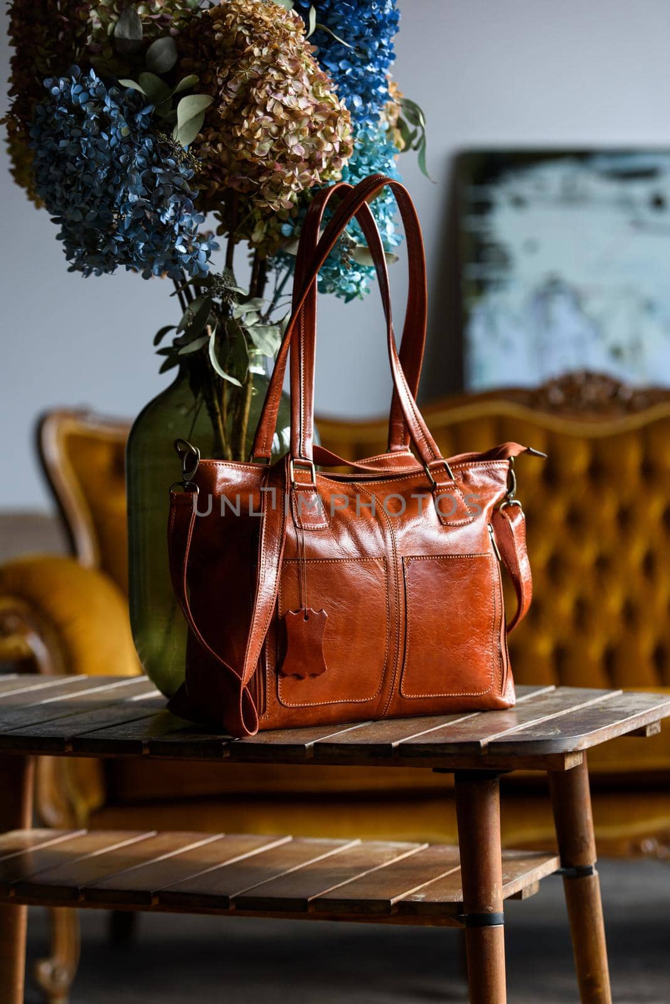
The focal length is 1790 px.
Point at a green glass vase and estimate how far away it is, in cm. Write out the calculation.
Location: (154, 512)
Edges: (145, 672), (187, 368)
Size in the image = √((187 − 145)² + (672 − 368)²) = 307 px
True size ≈ 35.2 cm
Depth = focal length × true size ÷ size in the image = 1790 × 35.2 ÷ 307 = 205.2 cm
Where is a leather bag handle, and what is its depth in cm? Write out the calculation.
Location: (397, 371)
Edges: (334, 218), (433, 489)
Size in the image = √((433 − 334)² + (489 − 218)²) = 289 px
True size ≈ 31.0 cm
Depth = focal length × true size ÷ size in the image = 1790 × 31.0 ÷ 289 = 192.0 cm
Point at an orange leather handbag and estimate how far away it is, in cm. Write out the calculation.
Location: (345, 544)
Edges: (329, 721), (381, 179)
Size in the image = √((381 − 329)² + (721 − 179)²) = 544 px
True size ≈ 56.9 cm
Depth = focal length × true size ÷ size in the image = 1790 × 56.9 ÷ 544 = 187.2 cm
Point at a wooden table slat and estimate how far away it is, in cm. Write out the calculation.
Location: (406, 731)
Edges: (314, 753), (554, 689)
Size in the image = √((554 − 314)² + (753 − 689)²) = 248 px
True size ≈ 25.1 cm
Depth = focal length × true size ÷ size in the image = 1790 × 25.1 ÷ 248 = 181.2 cm
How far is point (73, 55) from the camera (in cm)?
199.2
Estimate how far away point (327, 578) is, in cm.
184.9
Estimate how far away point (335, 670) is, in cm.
184.8
